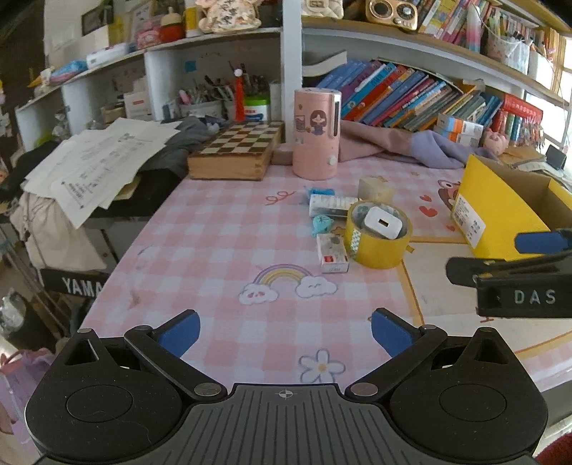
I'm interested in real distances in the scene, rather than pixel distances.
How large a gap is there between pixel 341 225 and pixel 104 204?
415 mm

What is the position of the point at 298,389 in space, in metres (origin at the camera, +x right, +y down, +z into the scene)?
(0.003, 0.036, 0.061)

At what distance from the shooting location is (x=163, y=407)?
5.0cm

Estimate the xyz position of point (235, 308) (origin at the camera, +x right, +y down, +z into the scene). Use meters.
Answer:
(-0.054, 0.064, 0.265)

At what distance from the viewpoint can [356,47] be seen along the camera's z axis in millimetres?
664

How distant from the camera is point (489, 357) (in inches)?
2.72

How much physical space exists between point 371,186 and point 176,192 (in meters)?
0.34

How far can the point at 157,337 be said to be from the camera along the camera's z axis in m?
0.09

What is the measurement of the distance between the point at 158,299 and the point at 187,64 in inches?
34.92

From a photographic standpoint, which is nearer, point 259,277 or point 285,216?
point 259,277

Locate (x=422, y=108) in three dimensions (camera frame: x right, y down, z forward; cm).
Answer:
(38.6, -39.6, 61.9)

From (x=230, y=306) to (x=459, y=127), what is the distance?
0.73m

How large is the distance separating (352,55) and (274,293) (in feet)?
2.67

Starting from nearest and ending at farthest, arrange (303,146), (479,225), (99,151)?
(479,225), (303,146), (99,151)

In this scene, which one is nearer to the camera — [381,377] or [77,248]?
[381,377]

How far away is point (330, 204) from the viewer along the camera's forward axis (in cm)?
36.7

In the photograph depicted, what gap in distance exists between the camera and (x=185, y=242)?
0.35 m

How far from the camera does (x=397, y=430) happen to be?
4.4 centimetres

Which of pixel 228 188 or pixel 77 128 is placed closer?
pixel 228 188

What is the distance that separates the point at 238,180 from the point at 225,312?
29.4cm

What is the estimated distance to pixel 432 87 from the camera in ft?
1.87

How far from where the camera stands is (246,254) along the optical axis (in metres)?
0.33

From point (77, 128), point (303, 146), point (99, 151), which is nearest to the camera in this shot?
point (303, 146)
